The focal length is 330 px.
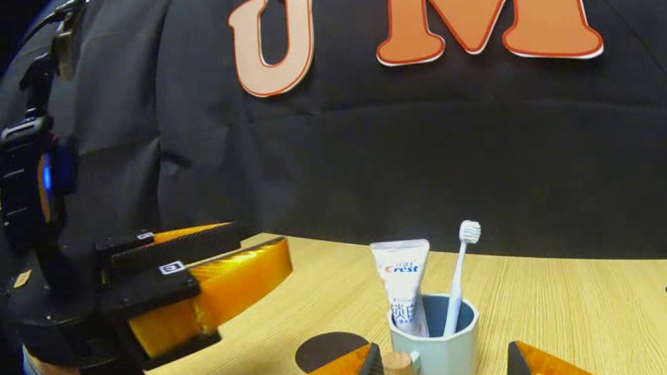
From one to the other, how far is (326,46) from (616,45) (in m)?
0.488

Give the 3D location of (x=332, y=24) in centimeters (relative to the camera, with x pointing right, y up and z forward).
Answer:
(-2.8, 34.0, 52.6)

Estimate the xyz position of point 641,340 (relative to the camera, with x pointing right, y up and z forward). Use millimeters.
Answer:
(316, -191, 181)

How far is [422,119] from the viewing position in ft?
1.648

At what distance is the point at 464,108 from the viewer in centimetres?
45.3

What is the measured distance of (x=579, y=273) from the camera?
37.8 cm

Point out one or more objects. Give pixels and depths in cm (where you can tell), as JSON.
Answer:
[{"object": "bare wooden tabletop", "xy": [644, 342], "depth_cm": 17.6}, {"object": "dark round coaster", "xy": [327, 349], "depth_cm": 31.8}, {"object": "pale blue cup", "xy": [436, 357], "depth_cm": 19.2}, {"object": "toothpaste tube", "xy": [402, 283], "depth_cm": 21.6}, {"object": "toothbrush", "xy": [459, 273]}]

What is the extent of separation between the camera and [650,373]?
0.435 feet

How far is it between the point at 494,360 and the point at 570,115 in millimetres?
393

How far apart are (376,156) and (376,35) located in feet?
0.817

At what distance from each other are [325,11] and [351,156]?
0.328 metres

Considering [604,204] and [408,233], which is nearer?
[604,204]

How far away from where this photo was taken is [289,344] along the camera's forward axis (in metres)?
0.344

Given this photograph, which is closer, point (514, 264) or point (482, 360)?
point (482, 360)

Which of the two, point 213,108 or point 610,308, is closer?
point 610,308

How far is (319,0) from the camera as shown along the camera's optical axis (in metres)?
0.521

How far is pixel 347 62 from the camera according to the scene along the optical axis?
0.540 metres

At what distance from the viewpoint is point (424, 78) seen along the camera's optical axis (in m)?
0.471
